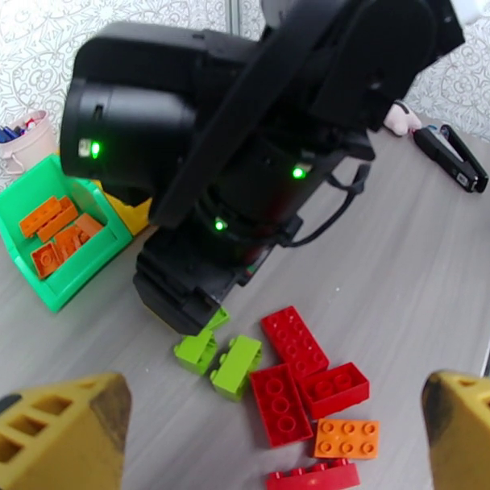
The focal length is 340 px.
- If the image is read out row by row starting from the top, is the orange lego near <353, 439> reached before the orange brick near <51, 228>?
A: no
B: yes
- A
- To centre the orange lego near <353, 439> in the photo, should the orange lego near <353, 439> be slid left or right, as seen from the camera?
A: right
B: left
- B
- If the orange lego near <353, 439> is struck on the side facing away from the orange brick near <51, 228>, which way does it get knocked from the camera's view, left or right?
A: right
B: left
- B
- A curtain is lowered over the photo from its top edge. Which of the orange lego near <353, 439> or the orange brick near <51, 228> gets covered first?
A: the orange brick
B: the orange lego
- A
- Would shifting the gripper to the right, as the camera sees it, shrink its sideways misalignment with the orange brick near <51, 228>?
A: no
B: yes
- A
